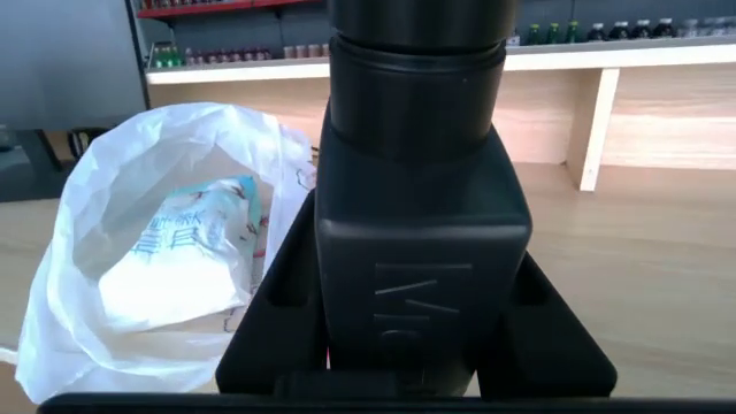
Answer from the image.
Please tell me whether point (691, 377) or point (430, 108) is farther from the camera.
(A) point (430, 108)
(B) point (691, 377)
(B) point (691, 377)
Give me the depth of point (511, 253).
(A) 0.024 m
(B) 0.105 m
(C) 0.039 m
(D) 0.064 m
(D) 0.064 m
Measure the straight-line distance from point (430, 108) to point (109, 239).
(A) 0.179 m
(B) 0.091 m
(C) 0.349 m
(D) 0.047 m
(C) 0.349 m
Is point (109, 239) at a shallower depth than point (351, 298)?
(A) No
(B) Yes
(A) No
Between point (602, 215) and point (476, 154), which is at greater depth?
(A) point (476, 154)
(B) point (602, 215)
(B) point (602, 215)
